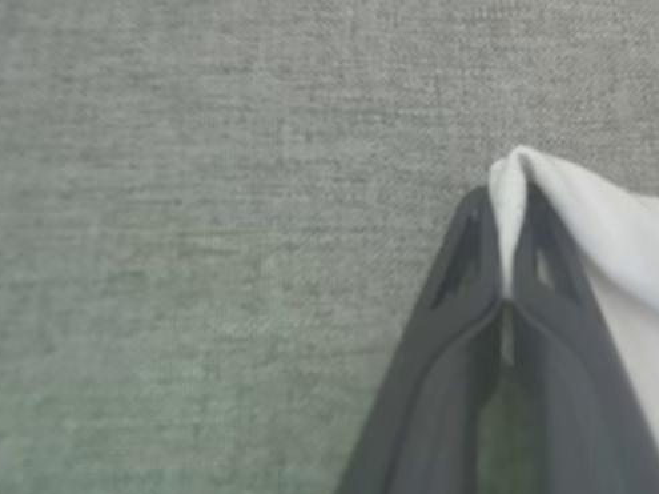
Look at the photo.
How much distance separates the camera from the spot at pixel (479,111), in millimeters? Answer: About 102 mm from the camera.
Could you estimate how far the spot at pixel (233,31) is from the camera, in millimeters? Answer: 114 mm, roughly.
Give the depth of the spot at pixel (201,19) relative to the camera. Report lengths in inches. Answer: Somewhere near 5 in.
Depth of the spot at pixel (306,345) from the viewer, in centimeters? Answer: I'd estimate 10 cm.
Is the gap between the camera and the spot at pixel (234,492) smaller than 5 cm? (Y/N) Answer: N.
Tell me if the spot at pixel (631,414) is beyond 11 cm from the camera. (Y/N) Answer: N.
